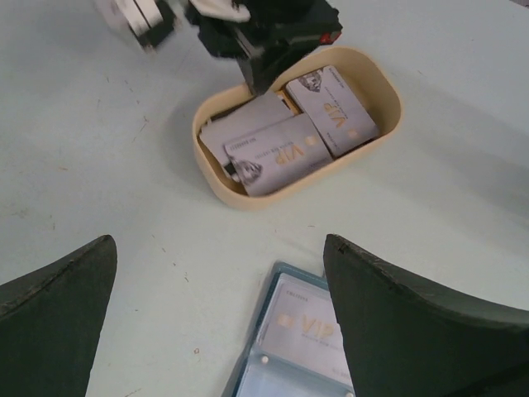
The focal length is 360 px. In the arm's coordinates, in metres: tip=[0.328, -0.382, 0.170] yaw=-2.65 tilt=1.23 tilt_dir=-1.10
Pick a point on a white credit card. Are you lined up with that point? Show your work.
White credit card: pixel (300, 337)
Going straight down, the gripper lands at: (209, 286)
Error right in the picture: about 0.071 m
Error up in the picture: about -0.040 m
Picture right, in the arm's axes = (cos(yaw), sin(yaw)) = (cos(-2.65), sin(-2.65)) = (-0.882, -0.472)
Picture up, in the arm's axes = (-sin(yaw), cos(yaw)) = (0.472, -0.882)
Move = error right * picture right + error up * picture up = 0.071 * (-0.882, -0.472) + (-0.040) * (0.472, -0.882) = (-0.082, 0.002) m
Target = tip + move = (0.328, -0.382) + (-0.082, 0.002) = (0.246, -0.380) m
Length of the move = sqrt((-0.082)^2 + 0.002^2) = 0.082 m
Lined up (within 0.02 m)? 0.082 >= 0.02, so no
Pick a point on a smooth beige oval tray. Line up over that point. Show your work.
Smooth beige oval tray: pixel (366, 78)
Going straight down, the gripper lands at: (209, 286)
Error right in the picture: about 0.148 m
Error up in the picture: about 0.190 m
Picture right, in the arm's axes = (cos(yaw), sin(yaw)) = (cos(-2.65), sin(-2.65)) = (-0.882, -0.472)
Picture up, in the arm's axes = (-sin(yaw), cos(yaw)) = (0.472, -0.882)
Move = error right * picture right + error up * picture up = 0.148 * (-0.882, -0.472) + 0.190 * (0.472, -0.882) = (-0.041, -0.237) m
Target = tip + move = (0.328, -0.382) + (-0.041, -0.237) = (0.287, -0.619) m
Length of the move = sqrt((-0.041)^2 + (-0.237)^2) = 0.241 m
Lined up before the move (within 0.02 m)? 0.241 >= 0.02, so no
